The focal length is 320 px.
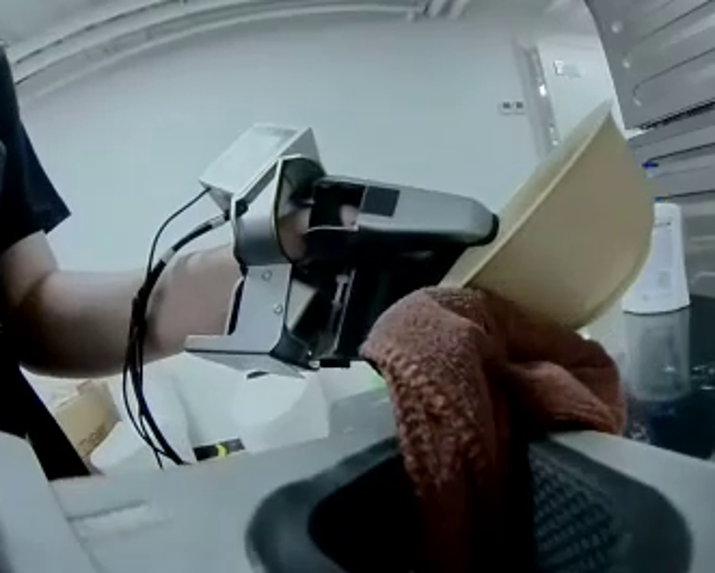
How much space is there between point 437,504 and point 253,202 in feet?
0.552

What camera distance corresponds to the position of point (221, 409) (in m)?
1.999

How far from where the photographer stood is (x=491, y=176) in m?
1.974

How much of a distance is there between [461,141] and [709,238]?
1.777m

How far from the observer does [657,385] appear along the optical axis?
7.50 inches

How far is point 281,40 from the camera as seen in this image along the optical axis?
1863 mm

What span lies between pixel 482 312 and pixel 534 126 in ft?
8.054

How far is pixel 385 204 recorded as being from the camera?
177 mm

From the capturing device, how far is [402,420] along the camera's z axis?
3.49 inches

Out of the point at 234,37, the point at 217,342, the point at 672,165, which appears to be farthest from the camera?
the point at 234,37

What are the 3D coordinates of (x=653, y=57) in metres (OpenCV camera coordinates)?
(0.582, -0.489, 0.394)

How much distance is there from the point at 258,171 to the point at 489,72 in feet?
7.879

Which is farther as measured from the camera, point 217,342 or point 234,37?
point 234,37

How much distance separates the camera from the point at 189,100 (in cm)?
190.7

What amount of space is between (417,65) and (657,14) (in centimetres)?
180.3

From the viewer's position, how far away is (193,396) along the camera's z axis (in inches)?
78.30

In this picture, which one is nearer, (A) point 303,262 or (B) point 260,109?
(A) point 303,262

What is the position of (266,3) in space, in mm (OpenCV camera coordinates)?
(-694, -1708, 1694)

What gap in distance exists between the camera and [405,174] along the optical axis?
6.476 ft

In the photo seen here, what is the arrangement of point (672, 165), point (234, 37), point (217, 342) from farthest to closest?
point (234, 37), point (672, 165), point (217, 342)

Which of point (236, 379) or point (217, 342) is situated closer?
point (217, 342)

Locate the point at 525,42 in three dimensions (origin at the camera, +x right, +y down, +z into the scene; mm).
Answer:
(1151, -1868, 1839)

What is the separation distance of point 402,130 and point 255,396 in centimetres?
172.4
